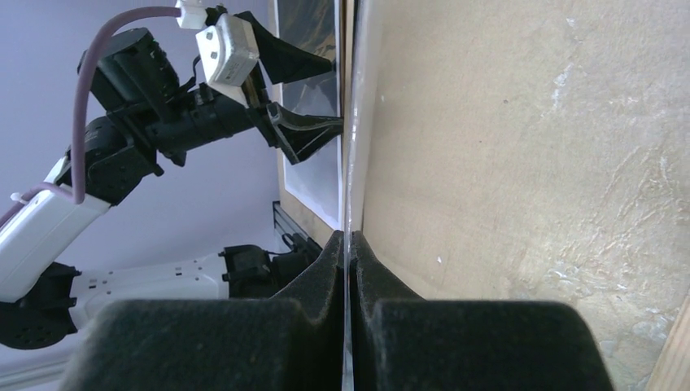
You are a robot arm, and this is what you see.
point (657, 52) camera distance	14 cm
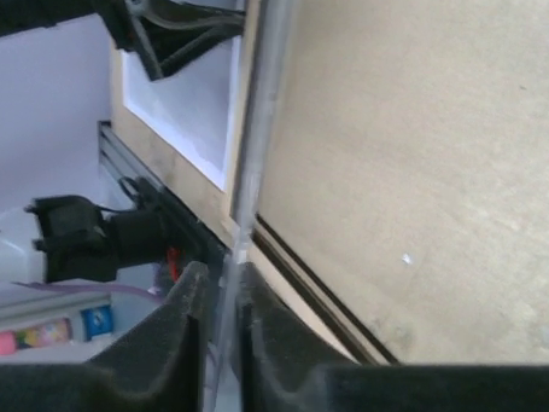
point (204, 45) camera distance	37 cm
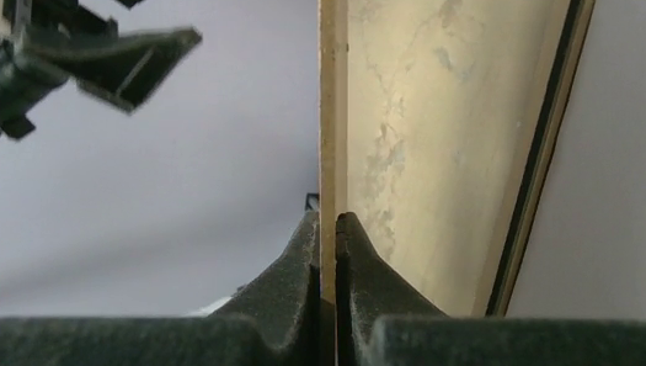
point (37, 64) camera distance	42 cm
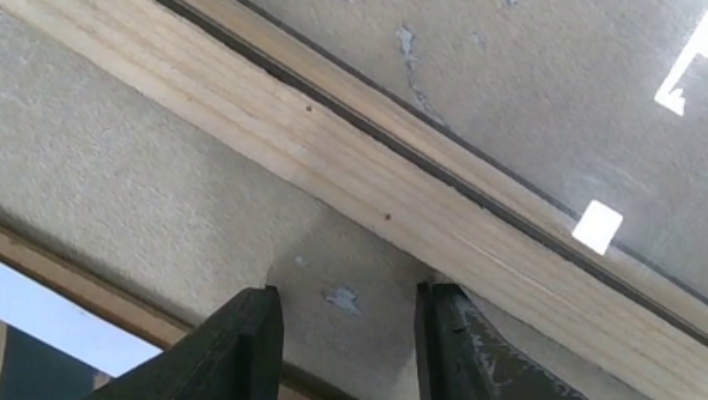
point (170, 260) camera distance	15 cm
